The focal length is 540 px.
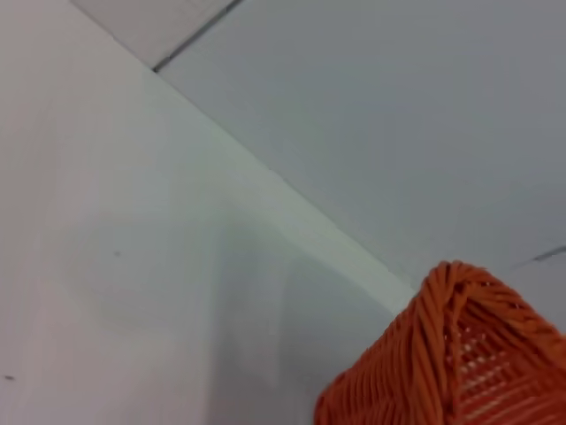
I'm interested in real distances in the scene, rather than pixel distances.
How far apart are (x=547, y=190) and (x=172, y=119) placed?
29.5 centimetres

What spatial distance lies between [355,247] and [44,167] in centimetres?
28.4

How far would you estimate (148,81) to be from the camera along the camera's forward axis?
0.332 metres

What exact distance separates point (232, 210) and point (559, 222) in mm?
292

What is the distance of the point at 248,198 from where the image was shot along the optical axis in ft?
1.155

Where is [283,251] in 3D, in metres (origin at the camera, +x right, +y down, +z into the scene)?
(0.004, 0.024, 0.355)

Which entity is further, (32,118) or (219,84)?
(219,84)

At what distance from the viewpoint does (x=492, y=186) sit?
0.422 meters

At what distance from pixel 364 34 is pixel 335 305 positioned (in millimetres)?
182

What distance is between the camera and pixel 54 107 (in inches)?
10.14

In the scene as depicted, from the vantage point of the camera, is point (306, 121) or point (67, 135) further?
point (306, 121)

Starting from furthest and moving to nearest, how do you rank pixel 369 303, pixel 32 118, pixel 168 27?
1. pixel 369 303
2. pixel 168 27
3. pixel 32 118

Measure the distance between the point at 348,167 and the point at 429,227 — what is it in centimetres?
10.3

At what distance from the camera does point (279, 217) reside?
37.1cm

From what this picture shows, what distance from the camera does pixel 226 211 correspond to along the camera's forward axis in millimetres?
326

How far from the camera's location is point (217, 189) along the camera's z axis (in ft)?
1.083

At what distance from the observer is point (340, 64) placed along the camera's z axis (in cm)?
33.9

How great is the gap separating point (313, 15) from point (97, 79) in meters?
0.127

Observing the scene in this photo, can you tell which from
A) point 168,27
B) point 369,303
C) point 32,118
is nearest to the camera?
point 32,118

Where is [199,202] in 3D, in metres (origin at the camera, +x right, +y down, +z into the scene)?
(-0.045, -0.007, 0.311)

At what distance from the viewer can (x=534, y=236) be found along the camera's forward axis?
1.540 ft

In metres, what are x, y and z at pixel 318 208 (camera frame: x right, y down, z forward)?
(0.033, -0.005, 0.429)

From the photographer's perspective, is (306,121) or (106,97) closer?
(106,97)
